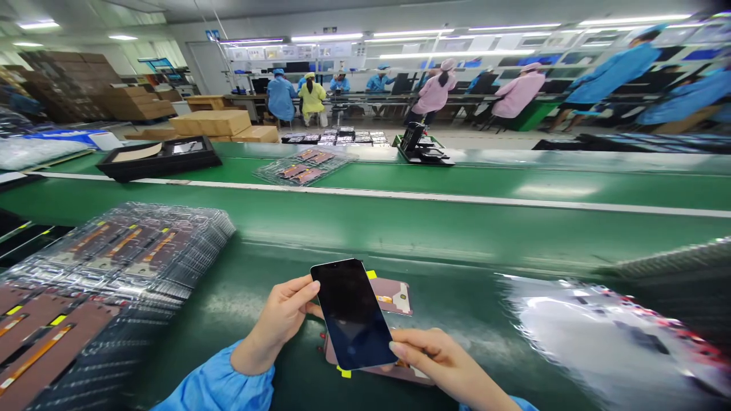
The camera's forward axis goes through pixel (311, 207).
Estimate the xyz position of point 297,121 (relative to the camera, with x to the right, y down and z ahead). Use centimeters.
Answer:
(-34.3, -274.4, 434.4)

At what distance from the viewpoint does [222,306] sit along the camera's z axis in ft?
1.162

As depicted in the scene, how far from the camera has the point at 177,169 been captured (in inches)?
32.52

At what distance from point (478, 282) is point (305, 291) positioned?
393 mm

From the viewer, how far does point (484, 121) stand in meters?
3.681

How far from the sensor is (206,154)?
840 mm

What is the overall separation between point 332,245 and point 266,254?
0.559ft

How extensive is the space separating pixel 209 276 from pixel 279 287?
0.242 metres

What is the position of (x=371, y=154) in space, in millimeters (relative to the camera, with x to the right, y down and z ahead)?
(325, -381, 972)

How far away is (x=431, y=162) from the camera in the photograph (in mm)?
854

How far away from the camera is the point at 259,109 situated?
398.1 centimetres

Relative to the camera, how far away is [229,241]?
490 millimetres

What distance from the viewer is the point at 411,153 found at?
1.055 meters

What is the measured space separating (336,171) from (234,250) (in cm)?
58.5

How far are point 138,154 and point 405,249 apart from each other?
1.183 meters

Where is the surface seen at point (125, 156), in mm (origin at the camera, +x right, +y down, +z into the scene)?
(-841, -303, 813)

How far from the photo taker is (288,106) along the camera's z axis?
10.981 ft
